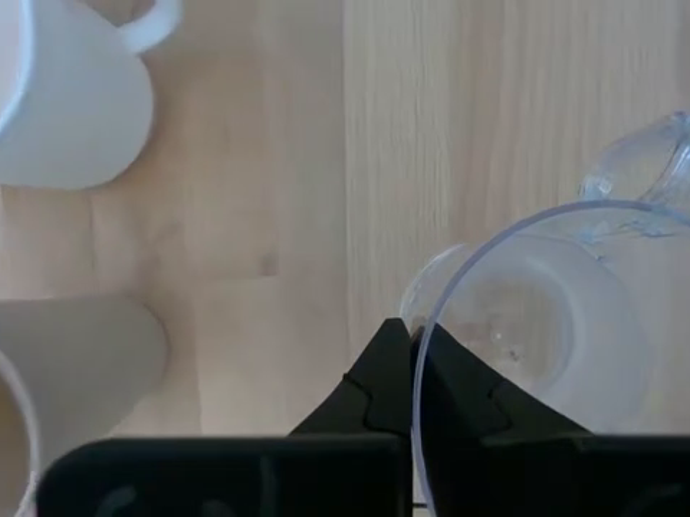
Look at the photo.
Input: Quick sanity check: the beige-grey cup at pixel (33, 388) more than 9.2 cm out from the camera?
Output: Yes
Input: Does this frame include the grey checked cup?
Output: No
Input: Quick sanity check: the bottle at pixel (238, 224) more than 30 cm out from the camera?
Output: This image doesn't seem to have a bottle in it.
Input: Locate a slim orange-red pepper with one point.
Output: The camera can't see the slim orange-red pepper from here.
